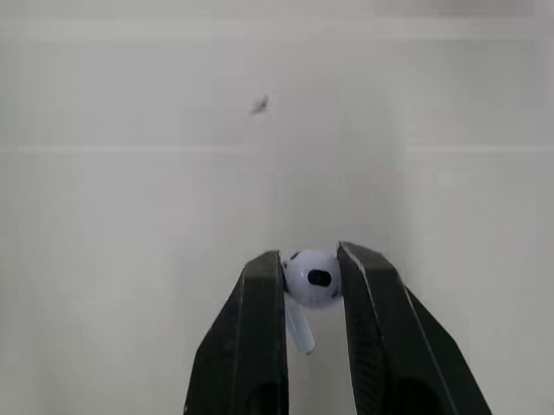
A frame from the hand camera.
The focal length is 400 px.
Checking: how far is the small white earbud at (314, 278) from my camera right now? Roughly is fine. Tell me briefly.
Depth: 93 mm.
The point at (396, 242) farther than the point at (302, 253) by? Roughly is fine. Tell me briefly.
Estimated 55 mm.
Check which of the point at (379, 313) and the point at (323, 274) is farther from the camera. Tell me briefly.
My answer is the point at (323, 274).
I want to know how far the point at (361, 369) is from the camera. Roughly is fine. Tell me briefly.
Close to 74 mm.
What's nearer the camera in this picture, the point at (246, 286) or the point at (401, 119)? Tell me briefly.
Going with the point at (246, 286).
Between the small white earbud at (314, 278) and the point at (302, 253), what's the distance? Roughly is fine. Tell me briefly.
roughly 9 mm
